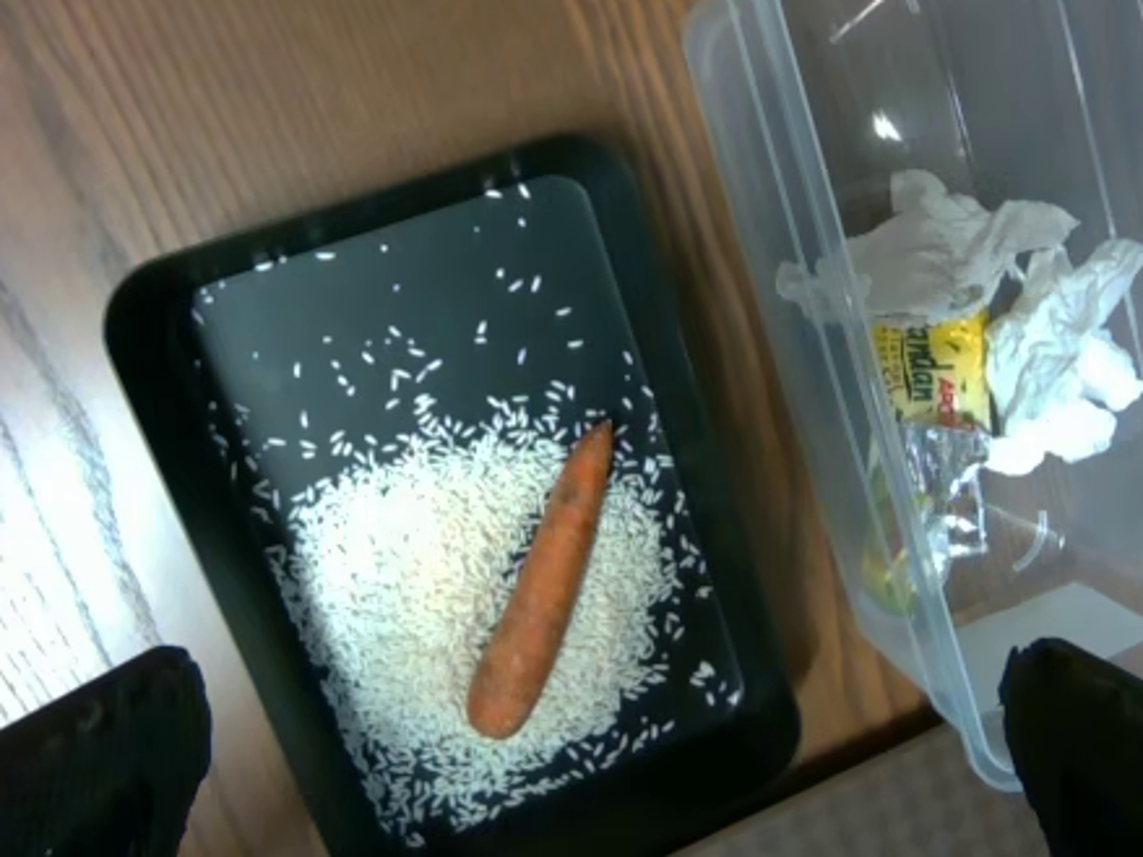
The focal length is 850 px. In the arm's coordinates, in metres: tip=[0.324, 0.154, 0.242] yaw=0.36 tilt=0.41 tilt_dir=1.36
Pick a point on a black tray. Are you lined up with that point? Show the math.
Black tray: at (233, 308)
Where the gripper would land: (453, 403)
Offset right in the image: about -0.082 m
Offset up in the image: about 0.037 m
Image right, in the arm's axes = (cos(yaw), sin(yaw)) = (cos(0.36), sin(0.36)) = (0.936, 0.352)
Image up, in the arm's axes = (-sin(yaw), cos(yaw)) = (-0.352, 0.936)
Move = offset right * image right + offset up * image up = -0.082 * (0.936, 0.352) + 0.037 * (-0.352, 0.936) = (-0.090, 0.006) m
New position = tip + move = (0.324, 0.154) + (-0.090, 0.006) = (0.234, 0.160) m
Distance to move = sqrt((-0.090)^2 + 0.006^2) = 0.090 m
Lined up (within 0.02 m)? 0.090 >= 0.02, so no
